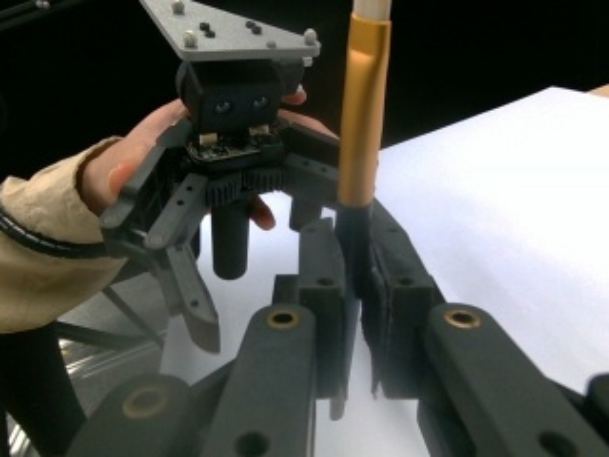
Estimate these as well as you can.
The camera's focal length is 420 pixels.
> How far back is the spot at pixel 2,353 relative to the spot at pixel 179,244, as seen by the camera?
1. 22.4 centimetres 2. 14.8 centimetres 3. 6.5 centimetres 4. 9.8 centimetres
1
> How far back is the spot at pixel 227,256 relative to the spot at pixel 261,345, as seen by the camera?
1. 21.8 centimetres 2. 4.6 centimetres 3. 7.7 centimetres 4. 12.9 centimetres
1
> How far back is the spot at pixel 246,172 relative to the spot at pixel 189,58, as seen by the camera?
1. 2.3 centimetres 2. 1.5 centimetres 3. 3.6 centimetres 4. 1.0 centimetres
3
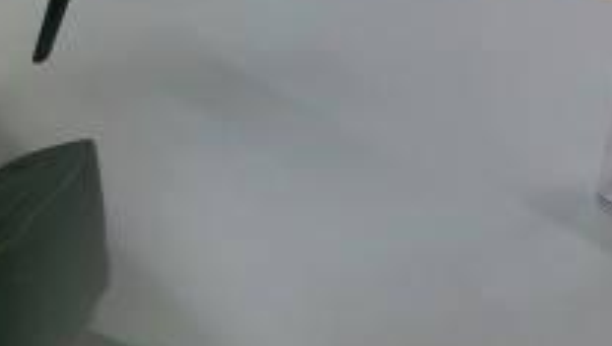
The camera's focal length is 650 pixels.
> How far back is the spot at pixel 170,125 relative to the spot at pixel 344,235, as seen by the camera?
1. 7.2 centimetres 2. 2.8 centimetres 3. 4.5 centimetres 4. 1.8 centimetres
1
> How far back is the spot at pixel 57,134 relative to the spot at pixel 598,158, as seen by the camera?
1. 5.1 centimetres 2. 2.5 centimetres
1
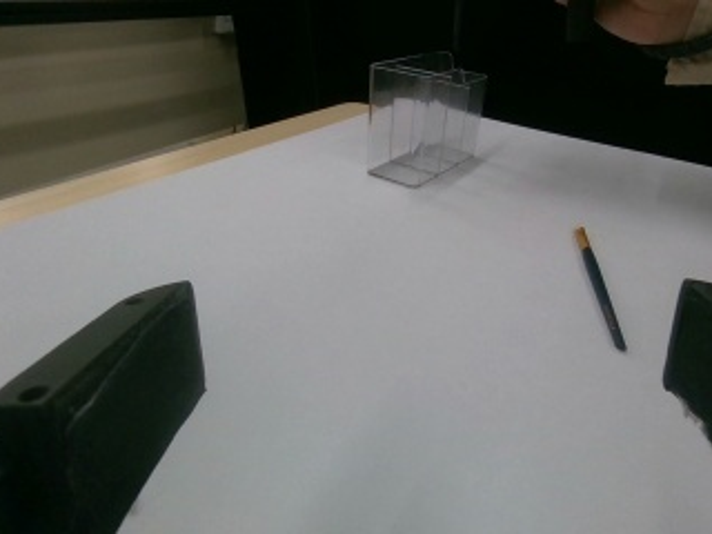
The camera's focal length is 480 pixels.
> How far back is the spot at pixel 561,234 relative to the spot at pixel 368,357, as seen by the camera?
1. 25.1 centimetres 2. 12.4 centimetres
2
